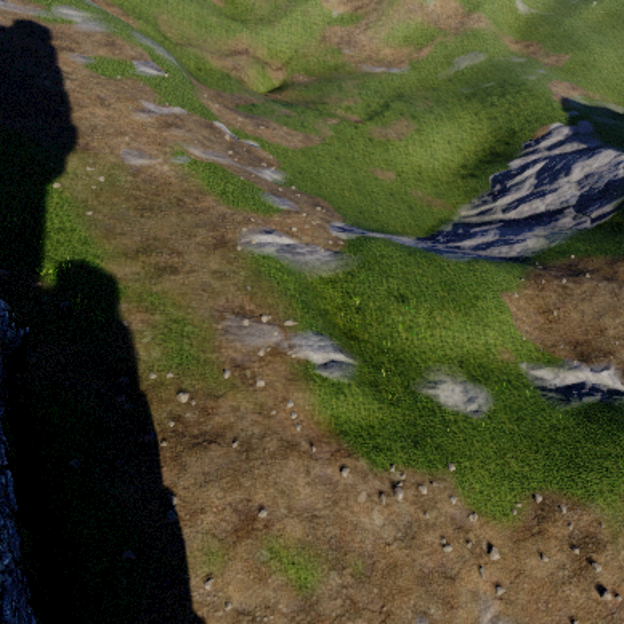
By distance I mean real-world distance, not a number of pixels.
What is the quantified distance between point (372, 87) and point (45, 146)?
3032 centimetres

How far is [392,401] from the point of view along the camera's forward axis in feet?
60.5

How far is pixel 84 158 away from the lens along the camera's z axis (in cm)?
2399

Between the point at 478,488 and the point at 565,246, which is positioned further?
the point at 565,246

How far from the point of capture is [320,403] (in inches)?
674

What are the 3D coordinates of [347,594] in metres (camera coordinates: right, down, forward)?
(0.97, 6.87, 13.45)

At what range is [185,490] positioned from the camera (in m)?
14.1

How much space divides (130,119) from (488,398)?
22.3 meters

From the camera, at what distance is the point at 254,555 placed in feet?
44.3

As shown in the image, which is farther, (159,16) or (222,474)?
(159,16)

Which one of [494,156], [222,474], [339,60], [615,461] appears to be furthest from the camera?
[339,60]

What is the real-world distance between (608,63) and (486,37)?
41.5 feet

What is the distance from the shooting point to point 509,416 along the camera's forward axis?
18.4 meters

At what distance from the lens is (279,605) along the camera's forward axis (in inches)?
510

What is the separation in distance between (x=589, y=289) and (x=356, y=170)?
713 inches

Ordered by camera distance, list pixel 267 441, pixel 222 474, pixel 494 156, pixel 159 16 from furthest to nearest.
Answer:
pixel 159 16
pixel 494 156
pixel 267 441
pixel 222 474

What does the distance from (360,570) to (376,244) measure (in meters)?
15.3

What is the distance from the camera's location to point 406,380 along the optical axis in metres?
19.4

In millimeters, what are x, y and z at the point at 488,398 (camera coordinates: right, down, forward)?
(6673, 3188, 19024)

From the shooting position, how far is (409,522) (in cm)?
1496

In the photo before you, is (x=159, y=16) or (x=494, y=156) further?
(x=159, y=16)

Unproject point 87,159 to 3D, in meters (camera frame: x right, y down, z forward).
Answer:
(-10.02, -7.02, 23.98)

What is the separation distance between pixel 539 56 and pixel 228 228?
43.7 m
